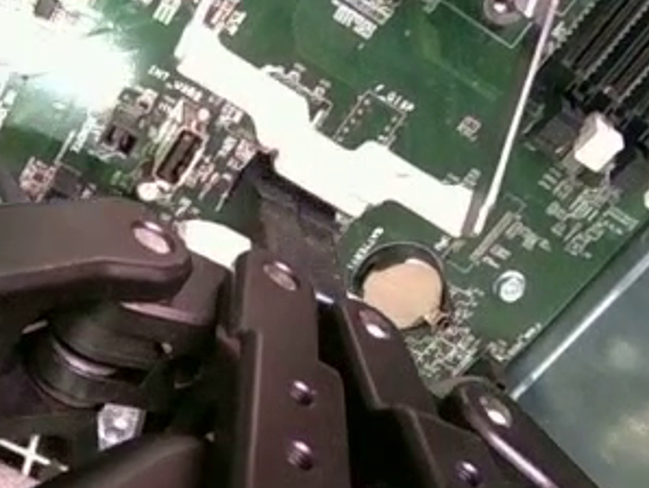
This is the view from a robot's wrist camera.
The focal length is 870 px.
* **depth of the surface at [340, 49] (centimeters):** 18.8
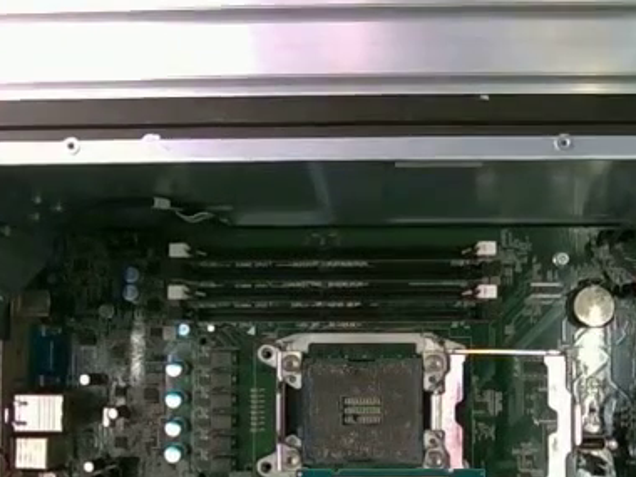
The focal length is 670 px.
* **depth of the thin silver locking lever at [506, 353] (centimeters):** 31.8
